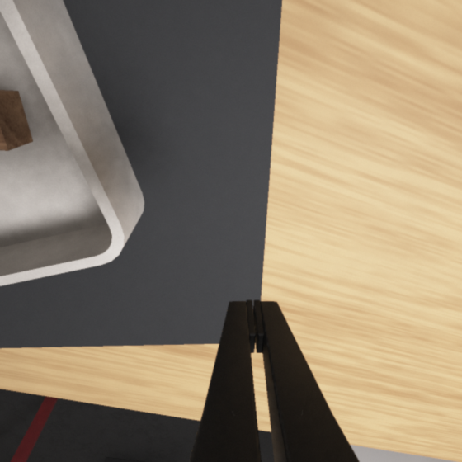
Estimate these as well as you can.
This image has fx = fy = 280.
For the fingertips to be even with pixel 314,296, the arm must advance 136mm.
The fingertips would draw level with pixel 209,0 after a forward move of 132mm.
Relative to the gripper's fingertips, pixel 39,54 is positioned 100mm to the left, 90mm up and 76mm forward.
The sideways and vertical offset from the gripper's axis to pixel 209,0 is 20mm to the left and 121mm up.
